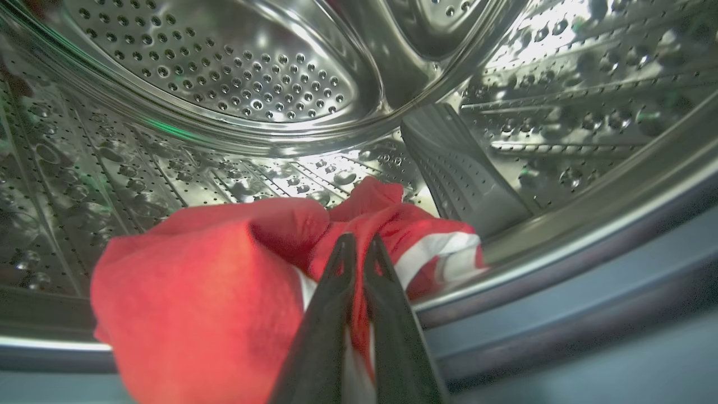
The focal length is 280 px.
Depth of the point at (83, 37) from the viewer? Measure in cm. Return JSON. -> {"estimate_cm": 24.0}
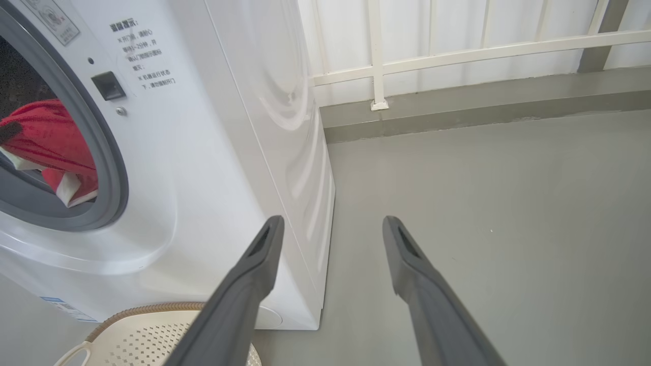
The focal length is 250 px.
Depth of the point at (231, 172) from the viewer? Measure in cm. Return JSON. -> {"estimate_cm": 24.0}
